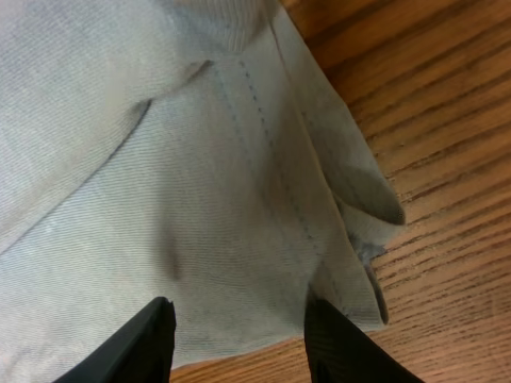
To center the gripper on the flat hem at 328,202, go left or right?
right

How far must the end effector move forward until its tips are level with the flat hem at 328,202? In metres, please. Just the number.
0.012

image from the wrist: is it up or down to get on the flat hem at 328,202
up

